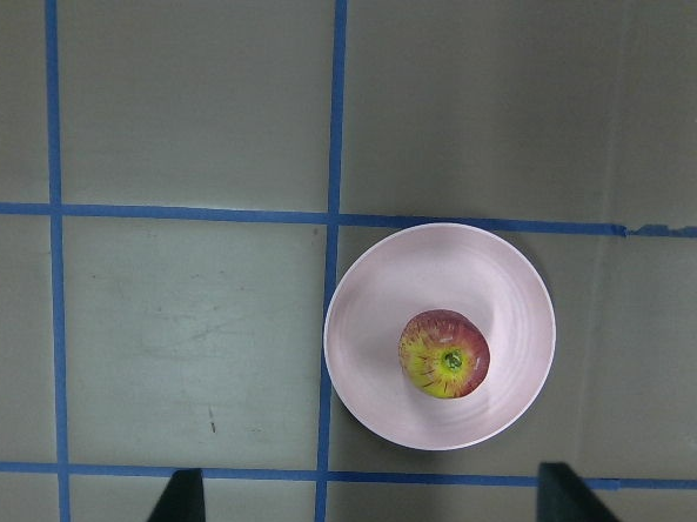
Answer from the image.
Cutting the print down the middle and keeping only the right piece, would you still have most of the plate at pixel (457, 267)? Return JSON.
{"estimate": "yes"}

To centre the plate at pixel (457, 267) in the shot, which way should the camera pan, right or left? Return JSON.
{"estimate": "right"}

